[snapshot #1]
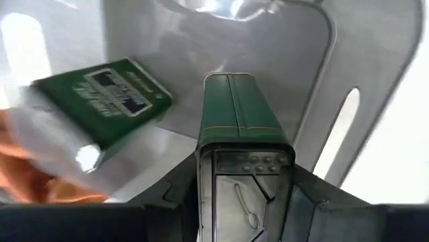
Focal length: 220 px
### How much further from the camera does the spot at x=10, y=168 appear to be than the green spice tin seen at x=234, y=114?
134 millimetres.

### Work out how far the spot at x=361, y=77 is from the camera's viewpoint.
137 millimetres.

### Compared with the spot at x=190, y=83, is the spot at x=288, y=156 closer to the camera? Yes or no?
Yes.

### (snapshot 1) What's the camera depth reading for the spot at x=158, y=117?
170 millimetres.

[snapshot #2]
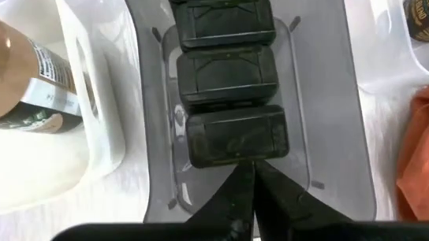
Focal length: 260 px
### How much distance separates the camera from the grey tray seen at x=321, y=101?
200 millimetres.

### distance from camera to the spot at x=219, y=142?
143 millimetres.

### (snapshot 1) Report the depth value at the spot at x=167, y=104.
176 millimetres.

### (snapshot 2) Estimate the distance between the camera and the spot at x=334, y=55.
173 millimetres.

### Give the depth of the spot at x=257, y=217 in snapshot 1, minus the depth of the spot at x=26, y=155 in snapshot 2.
-148 millimetres.

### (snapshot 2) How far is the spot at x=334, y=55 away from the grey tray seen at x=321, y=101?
41 millimetres.

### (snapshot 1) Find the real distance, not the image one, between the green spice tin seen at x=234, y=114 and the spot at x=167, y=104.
102 millimetres.

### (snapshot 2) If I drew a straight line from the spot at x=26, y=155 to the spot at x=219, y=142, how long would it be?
183 millimetres.

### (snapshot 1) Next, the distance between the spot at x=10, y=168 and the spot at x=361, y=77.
322 millimetres.

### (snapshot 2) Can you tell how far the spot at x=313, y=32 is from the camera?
198 millimetres.

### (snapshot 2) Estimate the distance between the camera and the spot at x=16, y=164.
225 millimetres.

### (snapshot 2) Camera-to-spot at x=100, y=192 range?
224 millimetres.

